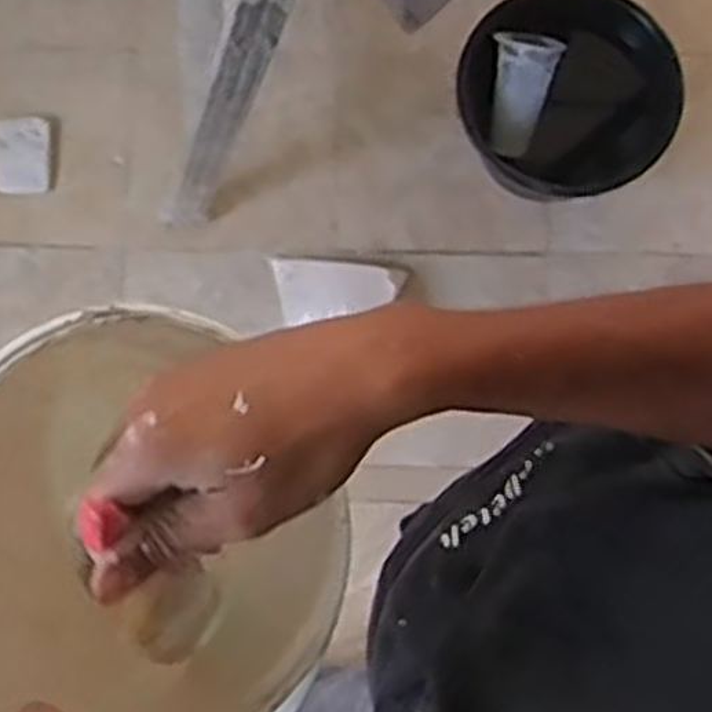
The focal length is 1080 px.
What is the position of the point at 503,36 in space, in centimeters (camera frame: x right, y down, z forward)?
(17.9, -38.9, 130.7)

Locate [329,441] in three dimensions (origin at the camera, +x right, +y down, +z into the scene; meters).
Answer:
(-0.009, 0.030, 0.377)

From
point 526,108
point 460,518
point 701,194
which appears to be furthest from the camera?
point 701,194

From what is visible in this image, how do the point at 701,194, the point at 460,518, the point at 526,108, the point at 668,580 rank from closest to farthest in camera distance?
the point at 668,580 → the point at 460,518 → the point at 526,108 → the point at 701,194

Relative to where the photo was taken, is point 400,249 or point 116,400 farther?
point 400,249

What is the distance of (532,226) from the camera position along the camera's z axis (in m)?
1.438

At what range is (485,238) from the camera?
57.07 inches

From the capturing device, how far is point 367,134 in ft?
4.813

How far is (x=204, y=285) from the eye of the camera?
4.655 ft

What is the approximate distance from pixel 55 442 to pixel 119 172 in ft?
3.155

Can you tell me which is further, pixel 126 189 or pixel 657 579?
pixel 126 189

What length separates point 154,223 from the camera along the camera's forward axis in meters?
1.439

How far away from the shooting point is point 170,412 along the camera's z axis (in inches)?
14.75

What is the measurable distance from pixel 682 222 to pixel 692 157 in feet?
0.299

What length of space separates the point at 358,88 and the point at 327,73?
0.159ft

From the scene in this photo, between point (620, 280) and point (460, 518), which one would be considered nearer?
point (460, 518)

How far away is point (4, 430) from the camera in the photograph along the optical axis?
0.565 m

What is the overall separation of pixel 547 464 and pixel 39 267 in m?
1.016

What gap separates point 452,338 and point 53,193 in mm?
1169

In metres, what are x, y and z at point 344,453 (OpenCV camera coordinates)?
(-0.004, 0.034, 0.381)

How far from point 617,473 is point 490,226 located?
976mm

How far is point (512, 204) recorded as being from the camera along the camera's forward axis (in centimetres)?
146.5

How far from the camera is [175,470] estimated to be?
37.5 cm
